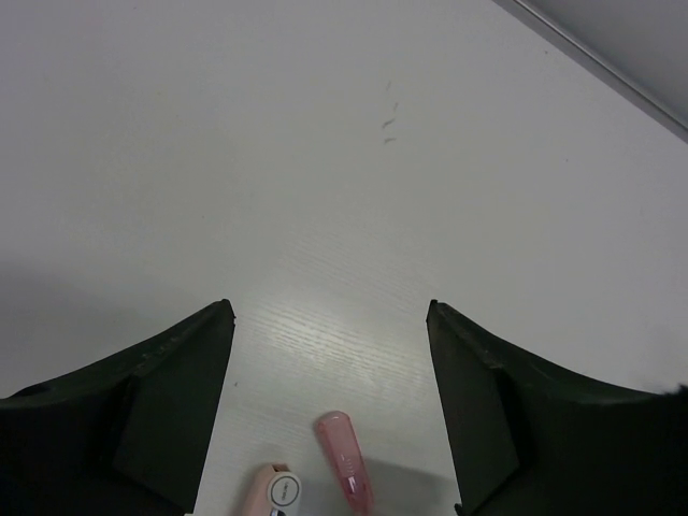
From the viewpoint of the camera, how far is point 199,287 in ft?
1.070

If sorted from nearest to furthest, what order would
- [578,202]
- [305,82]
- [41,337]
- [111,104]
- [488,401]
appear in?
[488,401], [41,337], [111,104], [305,82], [578,202]

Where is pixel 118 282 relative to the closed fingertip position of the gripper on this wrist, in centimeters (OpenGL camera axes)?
(-16.1, 0.1, -15.7)

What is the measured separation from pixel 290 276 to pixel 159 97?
0.178m

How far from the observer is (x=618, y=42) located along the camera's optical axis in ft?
1.843

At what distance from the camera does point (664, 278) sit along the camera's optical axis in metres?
0.532

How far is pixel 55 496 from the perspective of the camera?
0.063m

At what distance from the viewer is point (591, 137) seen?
0.520 m

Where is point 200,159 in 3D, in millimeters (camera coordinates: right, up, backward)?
(-119, 80, -340)

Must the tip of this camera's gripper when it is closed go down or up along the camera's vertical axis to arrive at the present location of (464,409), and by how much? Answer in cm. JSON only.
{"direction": "down", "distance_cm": 2.0}

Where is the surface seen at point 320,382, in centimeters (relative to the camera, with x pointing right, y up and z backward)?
(-2.3, -10.3, -35.0)

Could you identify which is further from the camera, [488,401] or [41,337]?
[41,337]

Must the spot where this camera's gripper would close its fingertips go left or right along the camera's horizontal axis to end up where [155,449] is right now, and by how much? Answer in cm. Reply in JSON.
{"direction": "left", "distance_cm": 3.5}

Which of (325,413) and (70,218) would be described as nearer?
(70,218)

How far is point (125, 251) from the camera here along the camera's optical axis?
311 mm

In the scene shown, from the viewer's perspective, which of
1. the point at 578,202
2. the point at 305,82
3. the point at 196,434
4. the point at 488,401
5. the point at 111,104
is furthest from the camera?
the point at 578,202

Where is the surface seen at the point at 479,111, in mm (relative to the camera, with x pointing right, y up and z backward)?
(144, 161, -457)

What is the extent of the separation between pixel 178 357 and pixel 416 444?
1.059 ft

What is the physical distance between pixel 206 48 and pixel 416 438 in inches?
15.12

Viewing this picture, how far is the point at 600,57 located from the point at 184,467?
69.2 cm

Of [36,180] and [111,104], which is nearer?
[36,180]

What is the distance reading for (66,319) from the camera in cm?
29.1

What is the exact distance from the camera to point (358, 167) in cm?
39.2

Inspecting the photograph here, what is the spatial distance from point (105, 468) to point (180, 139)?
310mm

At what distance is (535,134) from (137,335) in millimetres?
457

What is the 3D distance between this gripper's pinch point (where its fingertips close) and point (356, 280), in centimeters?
22.6

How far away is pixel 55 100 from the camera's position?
30.7 centimetres
